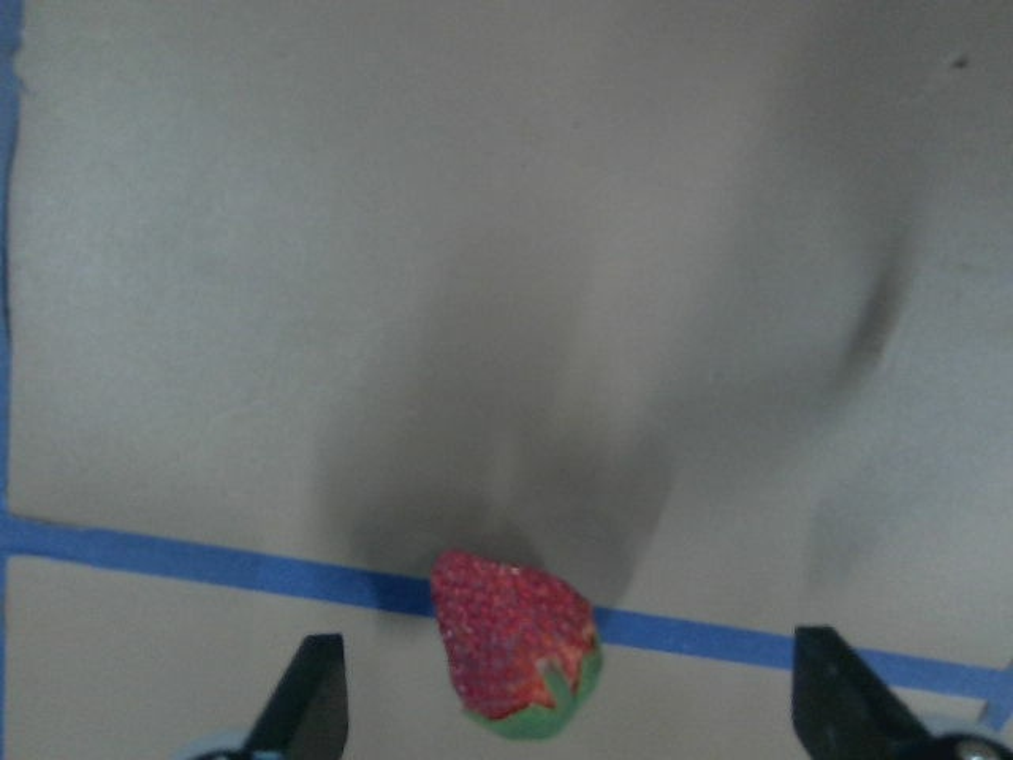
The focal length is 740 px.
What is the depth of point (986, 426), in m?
0.157
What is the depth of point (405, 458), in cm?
14.5
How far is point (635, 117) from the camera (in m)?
0.124
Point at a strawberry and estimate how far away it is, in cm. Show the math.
Pixel: (518, 634)
Endpoints: (448, 654), (594, 624)
Span in pixels = √((594 − 448)² + (654 − 624)²) = 149 px
Actual span ≈ 2.9 cm
Distance from the camera = focal length × actual span ÷ span in pixels = 740 × 2.9 ÷ 149 = 14.4 cm
